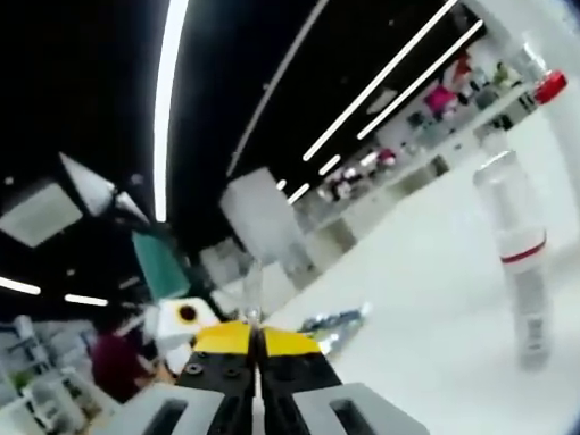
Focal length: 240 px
Query: how far is it the flat sachet at 336,320 to point 190,114
Give it in centimeters. No need to be exact. Don't use digits.
Result: Three hundred eleven centimetres
Query: Based on this photo, what's the distance between point 135,140 and point 163,340 (centimeters)? No need to be exact. Don't use digits.
Result: Two hundred ninety-eight centimetres
Query: depth from camera for the flat sachet at 336,320
Give it in centimeters. No need to be exact. Don't use digits.
Result: Thirty-four centimetres
Query: distance from camera to point 71,219 (centimeters)? No need to be exact. Don't use digits.
Result: Two hundred thirteen centimetres
Query: Is point 281,299 less than 360 centimetres away from where the picture was taken? Write 1 for yes and 0 for no.
Result: 1
Query: What depth would a depth sensor at the camera report for point 163,340 (centimeters)? No need to be exact. Don't use digits.
Result: Twenty-one centimetres
